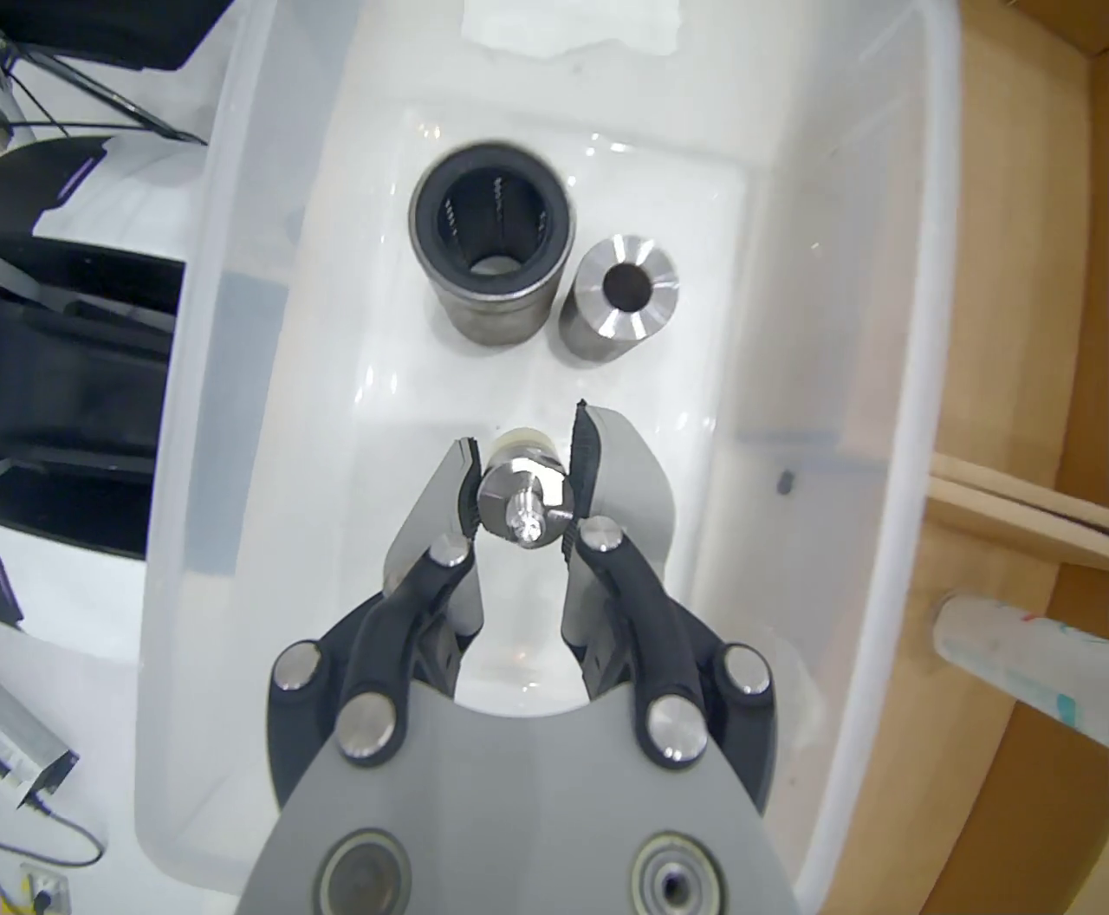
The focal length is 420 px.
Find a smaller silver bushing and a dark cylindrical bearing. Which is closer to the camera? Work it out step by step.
Smaller silver bushing: at (620, 298), depth ~ 15.7 cm
Dark cylindrical bearing: at (491, 250), depth ~ 18.2 cm
Comparison: 15.7 < 18.2
Closer to the camera: smaller silver bushing
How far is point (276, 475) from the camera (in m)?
0.20
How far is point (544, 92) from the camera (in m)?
0.18
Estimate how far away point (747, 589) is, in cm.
16.9
